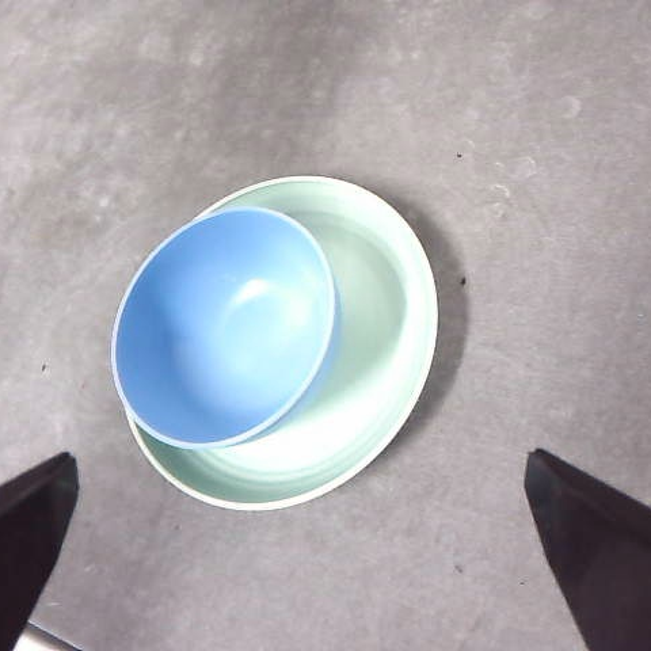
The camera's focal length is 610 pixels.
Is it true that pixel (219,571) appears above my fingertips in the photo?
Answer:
No.
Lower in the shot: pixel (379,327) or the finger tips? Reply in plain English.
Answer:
In the shot, the finger tips appear lower than pixel (379,327).
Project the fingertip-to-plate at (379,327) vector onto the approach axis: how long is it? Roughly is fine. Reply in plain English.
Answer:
About 223 mm along the axis.
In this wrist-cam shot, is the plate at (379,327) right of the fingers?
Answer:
Yes
